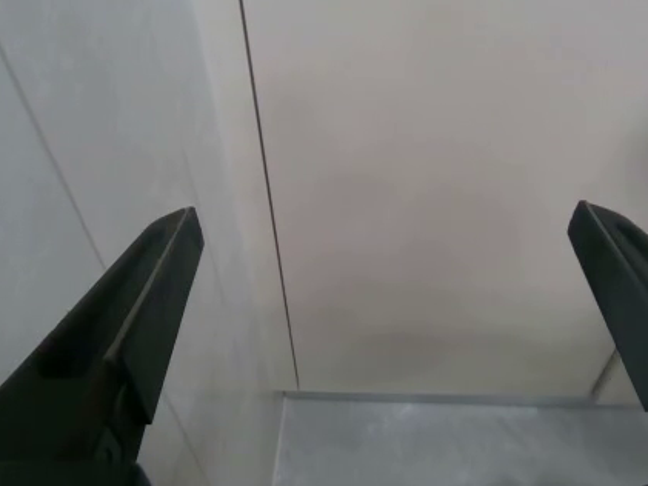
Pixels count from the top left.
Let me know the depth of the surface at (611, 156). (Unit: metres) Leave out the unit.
0.450
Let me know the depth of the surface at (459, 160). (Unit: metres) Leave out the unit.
0.470
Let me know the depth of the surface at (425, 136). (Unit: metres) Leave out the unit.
0.454
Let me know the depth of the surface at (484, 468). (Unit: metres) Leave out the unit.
0.708
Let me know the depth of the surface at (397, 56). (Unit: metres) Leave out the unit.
0.405
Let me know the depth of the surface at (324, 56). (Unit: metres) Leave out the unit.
0.411
